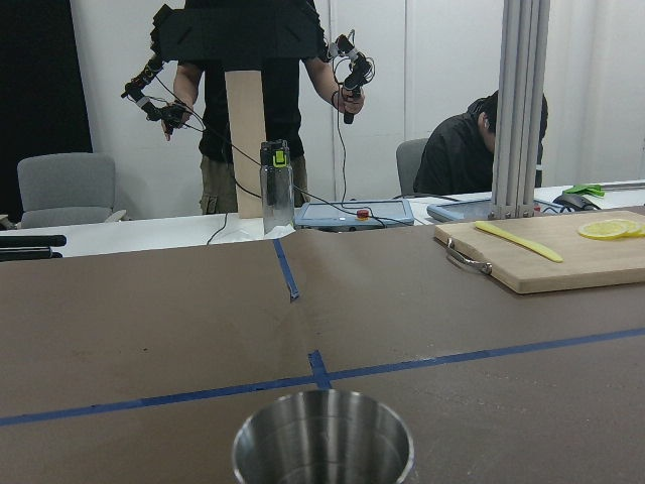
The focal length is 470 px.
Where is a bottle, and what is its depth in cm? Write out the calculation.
Pixel: (276, 187)
Edges: (261, 187), (292, 185)
Apparent size = √((292 - 261)² + (187 - 185)²) = 31 px
Real size ≈ 6.5 cm
Distance = focal length × real size / apparent size = 470 × 6.5 / 31 = 98.5 cm
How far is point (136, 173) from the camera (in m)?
2.499
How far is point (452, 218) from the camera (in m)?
1.134
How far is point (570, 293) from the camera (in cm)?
49.3
